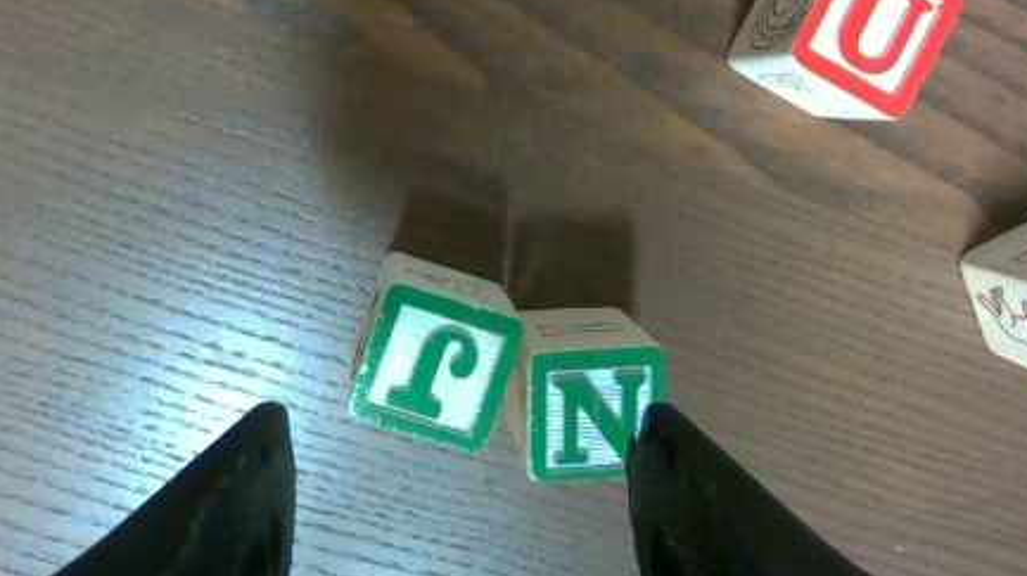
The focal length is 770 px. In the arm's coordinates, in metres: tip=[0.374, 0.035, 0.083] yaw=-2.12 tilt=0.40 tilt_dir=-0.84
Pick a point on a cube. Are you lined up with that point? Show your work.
Cube: pixel (437, 349)
Where the gripper would land: (413, 321)
Error right in the picture ≈ 0.005 m
Error up in the picture ≈ -0.006 m
Picture right, in the arm's axes = (cos(yaw), sin(yaw)) = (cos(-2.12), sin(-2.12)) = (-0.522, -0.853)
Picture up, in the arm's axes = (-sin(yaw), cos(yaw)) = (0.853, -0.522)
Move = error right × picture right + error up × picture up = 0.005 × (-0.522, -0.853) + (-0.006) × (0.853, -0.522) = (-0.008, -0.001) m
Target = tip + move = (0.374, 0.035) + (-0.008, -0.001) = (0.366, 0.034) m
Length of the move = √((-0.008)² + (-0.001)²) = 0.008 m
Lined up (within 0.02 m)? 0.008 < 0.02, so yes
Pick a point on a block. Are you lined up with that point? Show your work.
Block: pixel (855, 17)
Where the gripper would land: (413, 321)
Error right in the picture ≈ 0.092 m
Error up in the picture ≈ 0.063 m
Picture right, in the arm's axes = (cos(yaw), sin(yaw)) = (cos(-2.12), sin(-2.12)) = (-0.522, -0.853)
Picture up, in the arm's axes = (-sin(yaw), cos(yaw)) = (0.853, -0.522)
Move = error right × picture right + error up × picture up = 0.092 × (-0.522, -0.853) + 0.063 × (0.853, -0.522) = (0.006, -0.111) m
Target = tip + move = (0.374, 0.035) + (0.006, -0.111) = (0.380, -0.076) m
Length of the move = √(0.006² + (-0.111)²) = 0.111 m
Lined up (within 0.02 m)? 0.111 ≥ 0.02, so no
